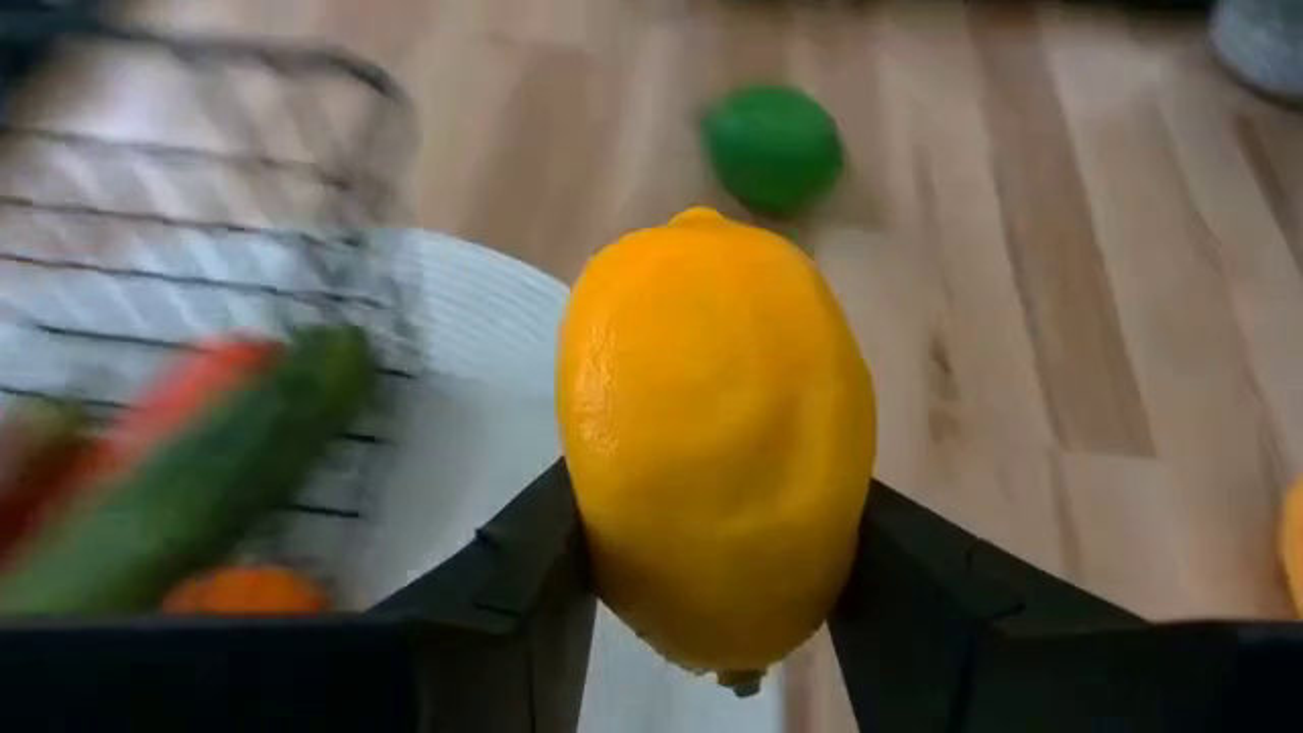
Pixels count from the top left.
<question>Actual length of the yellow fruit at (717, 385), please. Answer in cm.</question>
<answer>I'd put the yellow fruit at (717, 385) at 6.0 cm.</answer>
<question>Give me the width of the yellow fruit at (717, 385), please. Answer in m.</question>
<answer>0.039 m wide.</answer>
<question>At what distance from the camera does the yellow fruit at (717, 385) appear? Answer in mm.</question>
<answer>77 mm, roughly.</answer>
